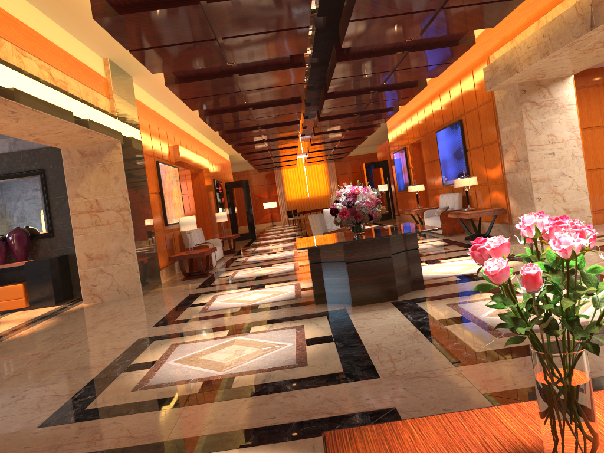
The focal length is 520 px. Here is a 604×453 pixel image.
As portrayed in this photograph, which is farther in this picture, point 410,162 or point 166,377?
point 410,162

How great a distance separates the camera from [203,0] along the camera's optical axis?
5.10 metres

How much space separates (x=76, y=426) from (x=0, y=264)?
7.50 m

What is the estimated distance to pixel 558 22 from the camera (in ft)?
22.1

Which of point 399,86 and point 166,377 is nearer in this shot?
point 166,377

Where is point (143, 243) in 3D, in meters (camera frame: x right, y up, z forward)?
(-2.91, -0.69, 9.59)

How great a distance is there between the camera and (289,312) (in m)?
6.00

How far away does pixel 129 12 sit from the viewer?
5.09 meters

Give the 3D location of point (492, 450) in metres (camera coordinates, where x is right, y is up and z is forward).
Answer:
(0.49, -0.63, 1.34)

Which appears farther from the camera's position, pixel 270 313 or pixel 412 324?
pixel 270 313

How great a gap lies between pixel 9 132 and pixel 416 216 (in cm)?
1327

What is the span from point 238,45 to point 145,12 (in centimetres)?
159

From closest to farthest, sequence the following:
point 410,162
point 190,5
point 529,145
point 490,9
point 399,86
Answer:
point 190,5 → point 490,9 → point 529,145 → point 399,86 → point 410,162

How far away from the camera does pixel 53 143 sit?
843 centimetres

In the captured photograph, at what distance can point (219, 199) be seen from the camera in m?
20.3

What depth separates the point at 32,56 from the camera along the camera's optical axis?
642 cm

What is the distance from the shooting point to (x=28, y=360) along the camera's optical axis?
544 cm

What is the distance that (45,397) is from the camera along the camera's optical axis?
4.09 m

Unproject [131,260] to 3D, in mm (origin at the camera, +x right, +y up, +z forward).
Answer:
(-2965, -955, 9107)

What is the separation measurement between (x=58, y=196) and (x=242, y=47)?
220 inches

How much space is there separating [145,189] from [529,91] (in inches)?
286

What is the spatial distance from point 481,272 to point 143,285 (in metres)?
5.71

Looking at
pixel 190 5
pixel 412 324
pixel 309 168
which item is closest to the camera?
pixel 412 324
